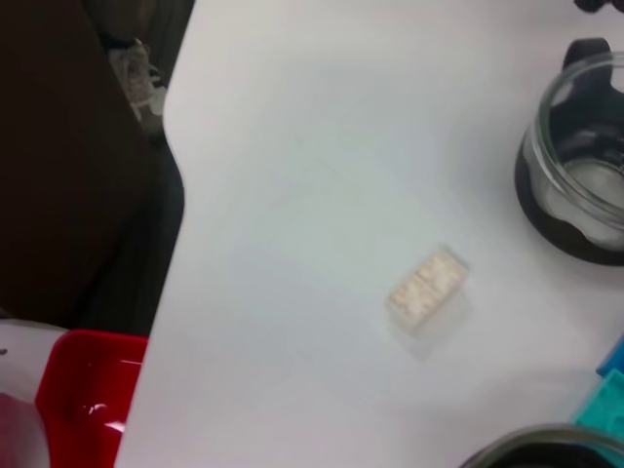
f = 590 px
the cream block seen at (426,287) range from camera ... 0.254 metres
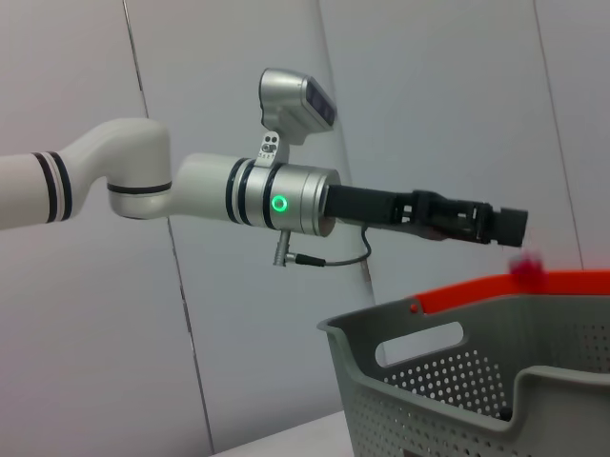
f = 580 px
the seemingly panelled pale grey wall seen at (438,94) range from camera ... 0.743 metres
